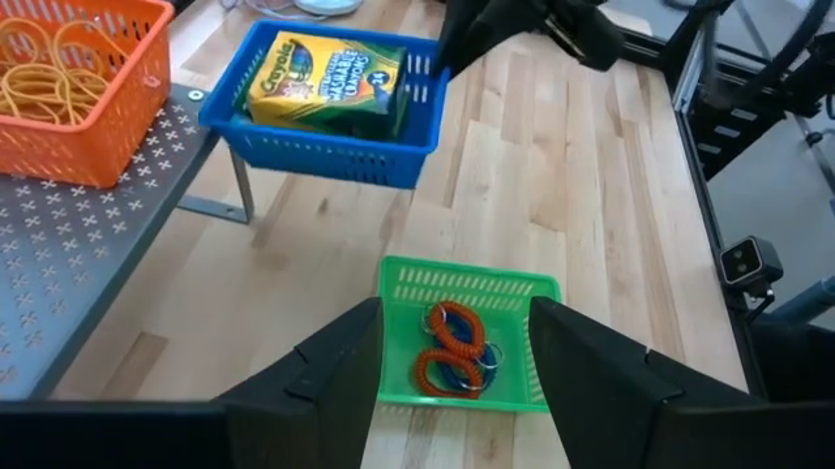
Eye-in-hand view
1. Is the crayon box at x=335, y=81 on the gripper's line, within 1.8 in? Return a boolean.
False
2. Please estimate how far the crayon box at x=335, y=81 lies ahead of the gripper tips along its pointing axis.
The along-axis distance from the fingertips to the crayon box at x=335, y=81 works out to 21 cm.
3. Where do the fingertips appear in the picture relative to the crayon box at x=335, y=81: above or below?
The fingertips appear below the crayon box at x=335, y=81 in the picture.
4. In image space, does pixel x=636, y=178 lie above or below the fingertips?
Pixel x=636, y=178 appears above the fingertips in the photo.
